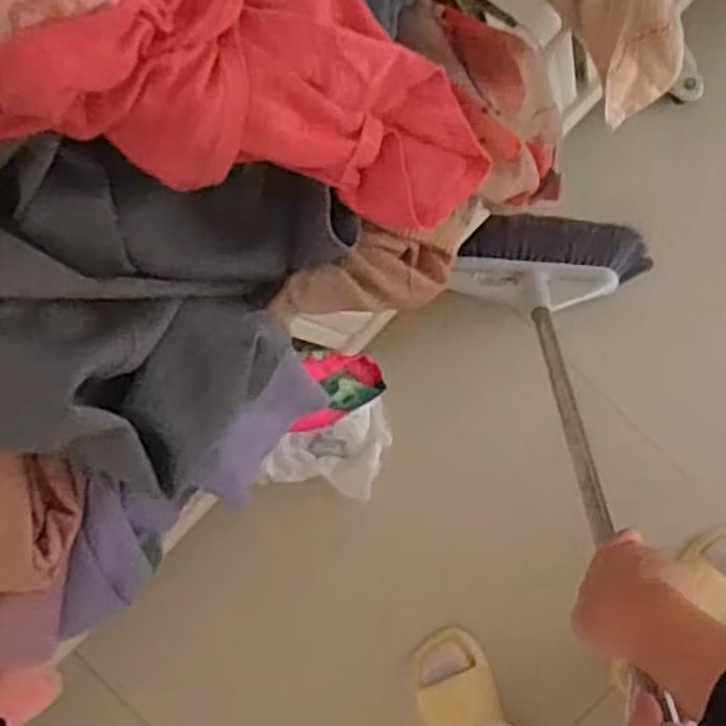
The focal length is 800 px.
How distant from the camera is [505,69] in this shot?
0.522 meters

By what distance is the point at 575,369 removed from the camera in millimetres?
1045

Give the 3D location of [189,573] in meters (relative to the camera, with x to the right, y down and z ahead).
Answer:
(-0.238, 0.308, 1.194)

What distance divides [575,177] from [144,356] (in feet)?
2.291

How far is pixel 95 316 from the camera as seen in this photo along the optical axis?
1.649ft

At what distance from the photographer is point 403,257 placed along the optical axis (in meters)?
0.564

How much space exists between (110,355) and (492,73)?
286 millimetres

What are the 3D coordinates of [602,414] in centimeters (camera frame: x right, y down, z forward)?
(32.5, 7.0, 103.4)

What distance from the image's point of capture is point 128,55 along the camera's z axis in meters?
0.431

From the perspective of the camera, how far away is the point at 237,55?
0.464 m

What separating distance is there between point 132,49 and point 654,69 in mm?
505

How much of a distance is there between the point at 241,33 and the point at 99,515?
0.319 meters

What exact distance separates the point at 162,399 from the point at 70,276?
3.36 inches

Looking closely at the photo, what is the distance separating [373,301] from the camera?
22.01 inches

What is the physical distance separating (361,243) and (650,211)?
0.609m

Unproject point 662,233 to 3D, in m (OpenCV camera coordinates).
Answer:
(0.393, -0.167, 1.010)

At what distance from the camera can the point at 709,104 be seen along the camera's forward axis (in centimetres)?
96.6

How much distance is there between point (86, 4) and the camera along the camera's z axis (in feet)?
1.311
